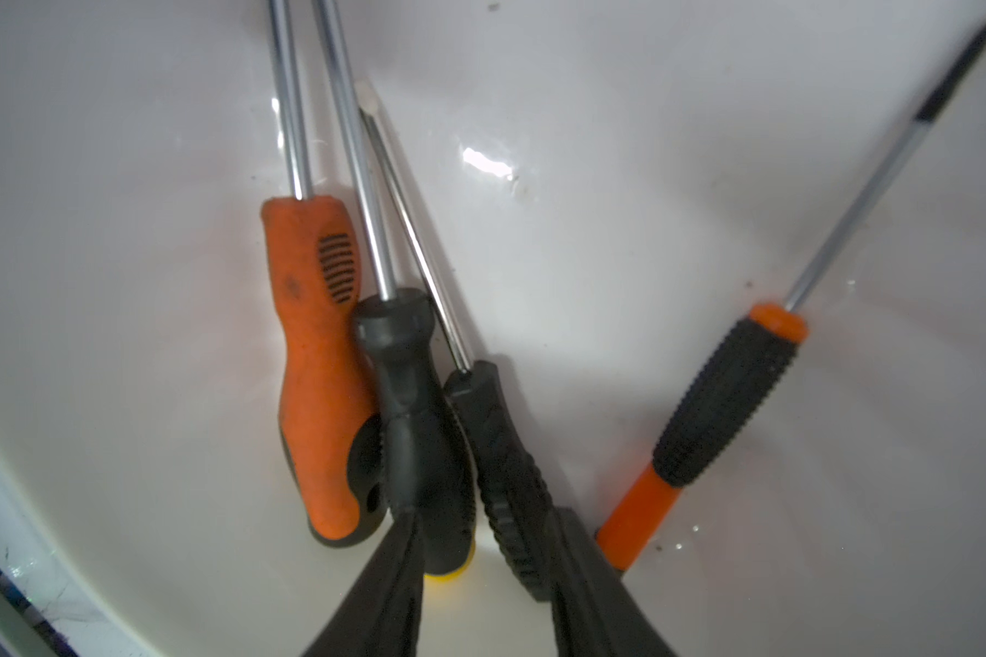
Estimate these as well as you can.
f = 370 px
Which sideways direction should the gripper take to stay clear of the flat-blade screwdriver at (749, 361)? left
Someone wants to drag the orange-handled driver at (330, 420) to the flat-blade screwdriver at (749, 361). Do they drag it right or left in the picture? right
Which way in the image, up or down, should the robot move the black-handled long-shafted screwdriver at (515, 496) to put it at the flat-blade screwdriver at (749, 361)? up
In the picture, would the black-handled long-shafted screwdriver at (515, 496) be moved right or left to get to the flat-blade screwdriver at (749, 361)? right
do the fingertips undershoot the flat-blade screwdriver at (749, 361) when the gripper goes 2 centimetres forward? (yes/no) No
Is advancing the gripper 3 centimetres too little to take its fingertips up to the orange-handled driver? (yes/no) No
